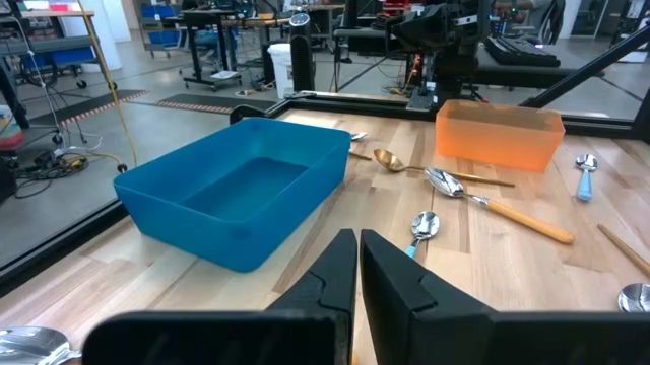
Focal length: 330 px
To line the gripper up with the gold spoon @ <389, 161>, it needs to move 8.4 cm right.
To line up with the blue rectangular bin @ <221, 197>, the gripper must shift left.
